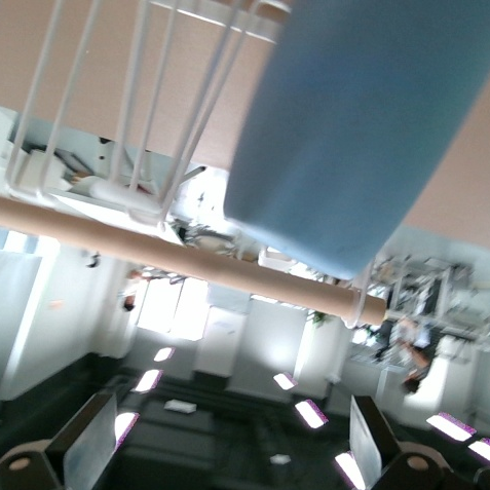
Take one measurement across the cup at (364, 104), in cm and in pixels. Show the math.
Actual size ≈ 7.1 cm
Edges: (272, 52), (446, 150)
Apparent size = √((446 - 272)² + (150 - 52)²) = 200 px
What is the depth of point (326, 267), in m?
0.14
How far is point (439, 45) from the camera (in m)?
0.12
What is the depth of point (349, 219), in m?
0.14
